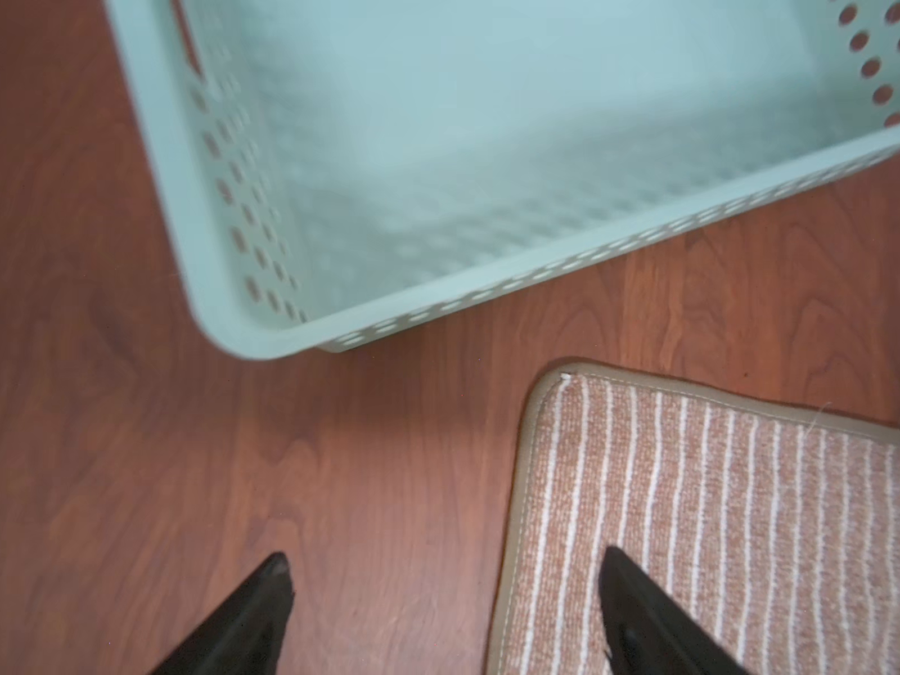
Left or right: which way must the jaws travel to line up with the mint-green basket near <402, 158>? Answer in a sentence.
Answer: In this image, the mint-green basket near <402, 158> sits on the gripper's left.
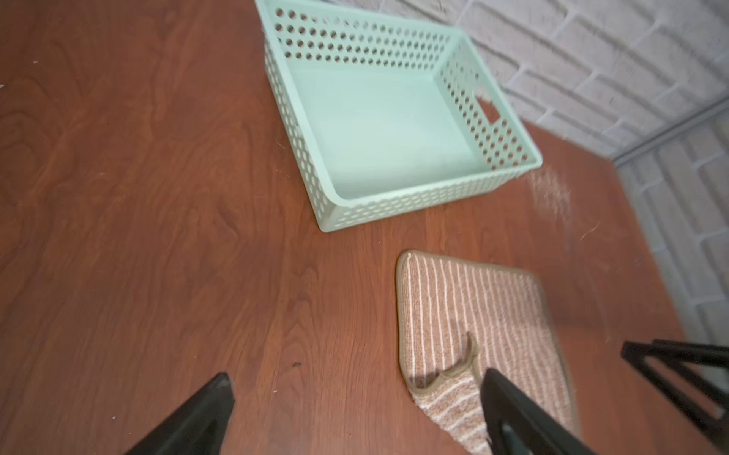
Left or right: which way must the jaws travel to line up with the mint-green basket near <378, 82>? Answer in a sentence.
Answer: In this image, the mint-green basket near <378, 82> sits on the gripper's right.
